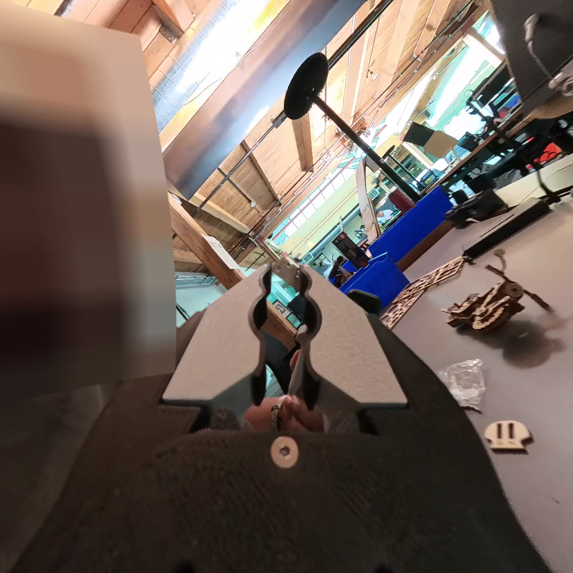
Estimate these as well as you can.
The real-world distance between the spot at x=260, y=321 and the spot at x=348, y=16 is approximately 335 cm.
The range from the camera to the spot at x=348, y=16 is 223 cm.
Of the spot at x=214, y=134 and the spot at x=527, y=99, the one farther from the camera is the spot at x=214, y=134.
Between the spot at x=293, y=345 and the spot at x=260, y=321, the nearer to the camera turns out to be the spot at x=260, y=321.
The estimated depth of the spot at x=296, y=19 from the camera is 218 cm.
